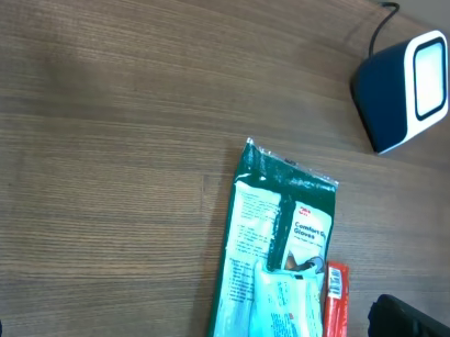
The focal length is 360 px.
<question>If this picture were rotated 90 degrees counterclockwise, which of the green packet located at x=283, y=195 or the barcode located at x=334, y=272 would be further left?
1) the green packet 2) the barcode</question>
<answer>1</answer>
<question>Which half of the picture would contain the barcode located at x=334, y=272, left or right, after a flip that keeps the top and bottom edges where they are?
1) right 2) left</question>
<answer>2</answer>
<question>With pixel columns counted from the left edge, is the barcode located at x=334, y=272's column minus the centre column negative or positive?
1) positive 2) negative</question>
<answer>1</answer>
<question>Which word, left or right, makes 'the green packet located at x=283, y=195 is not to the ___ of the gripper' false from the camera's view?
1) right 2) left</question>
<answer>1</answer>
